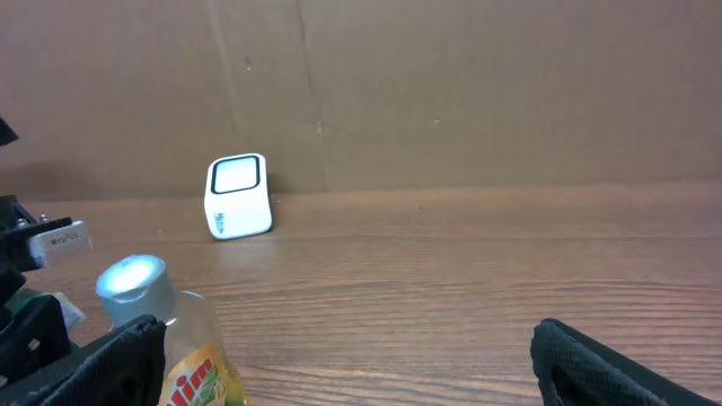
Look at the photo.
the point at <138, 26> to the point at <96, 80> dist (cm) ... 13.9
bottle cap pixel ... <130, 280>
